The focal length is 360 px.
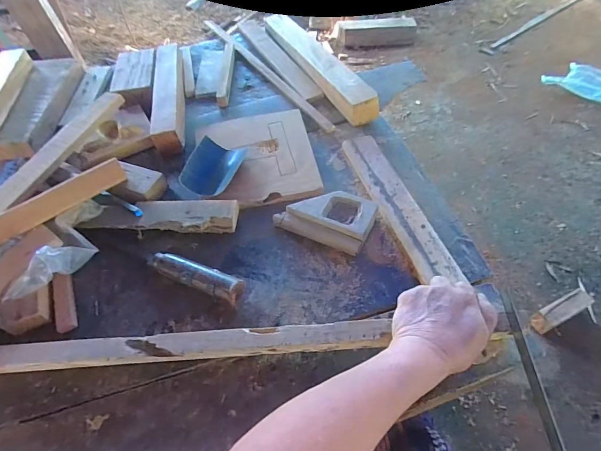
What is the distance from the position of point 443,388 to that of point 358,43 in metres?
2.405

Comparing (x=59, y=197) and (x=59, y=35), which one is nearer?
(x=59, y=197)

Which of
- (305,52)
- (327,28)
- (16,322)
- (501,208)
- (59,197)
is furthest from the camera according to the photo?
(327,28)

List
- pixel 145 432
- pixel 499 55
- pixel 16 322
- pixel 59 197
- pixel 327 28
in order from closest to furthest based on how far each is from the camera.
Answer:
1. pixel 145 432
2. pixel 16 322
3. pixel 59 197
4. pixel 499 55
5. pixel 327 28

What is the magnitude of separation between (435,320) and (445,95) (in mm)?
1883

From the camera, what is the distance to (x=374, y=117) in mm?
624

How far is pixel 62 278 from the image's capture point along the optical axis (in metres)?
0.471

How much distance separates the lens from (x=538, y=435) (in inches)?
37.52

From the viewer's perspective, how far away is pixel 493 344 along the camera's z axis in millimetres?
396

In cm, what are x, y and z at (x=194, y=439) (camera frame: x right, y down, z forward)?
(-10.9, 22.0, 37.4)

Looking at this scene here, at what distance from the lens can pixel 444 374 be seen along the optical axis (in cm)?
32.9

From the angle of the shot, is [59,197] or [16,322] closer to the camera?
[16,322]

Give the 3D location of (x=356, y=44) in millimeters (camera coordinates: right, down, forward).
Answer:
(363, -1172, 2350)

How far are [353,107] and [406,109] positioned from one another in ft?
4.640

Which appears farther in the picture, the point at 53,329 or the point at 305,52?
the point at 305,52

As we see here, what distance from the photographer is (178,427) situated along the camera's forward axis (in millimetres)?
379

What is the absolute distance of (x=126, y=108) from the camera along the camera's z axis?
26.28 inches

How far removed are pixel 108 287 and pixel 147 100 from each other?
367 millimetres

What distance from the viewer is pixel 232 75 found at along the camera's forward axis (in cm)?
76.0

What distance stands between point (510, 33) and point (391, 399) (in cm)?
277.2

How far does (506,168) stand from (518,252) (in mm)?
444

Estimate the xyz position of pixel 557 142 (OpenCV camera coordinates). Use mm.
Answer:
(1167, -374, 1647)

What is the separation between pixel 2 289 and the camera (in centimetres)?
43.6
